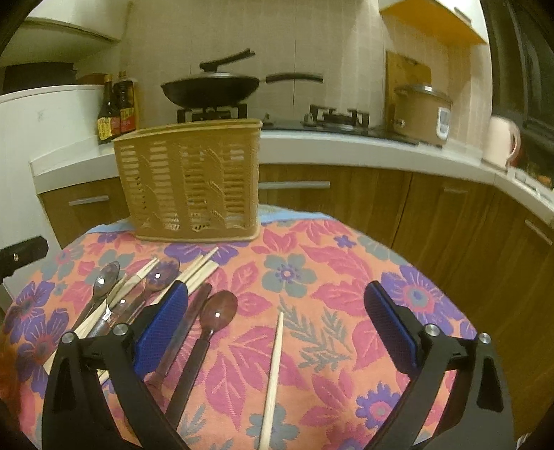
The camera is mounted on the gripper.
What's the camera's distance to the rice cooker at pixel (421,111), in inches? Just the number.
24.4
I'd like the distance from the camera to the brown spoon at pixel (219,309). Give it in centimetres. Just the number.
18.6
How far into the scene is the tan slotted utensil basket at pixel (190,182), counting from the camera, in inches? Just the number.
9.1
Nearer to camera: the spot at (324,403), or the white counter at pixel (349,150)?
spot at (324,403)
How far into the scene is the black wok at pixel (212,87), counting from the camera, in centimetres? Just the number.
47.1
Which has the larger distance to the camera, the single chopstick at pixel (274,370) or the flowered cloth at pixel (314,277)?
flowered cloth
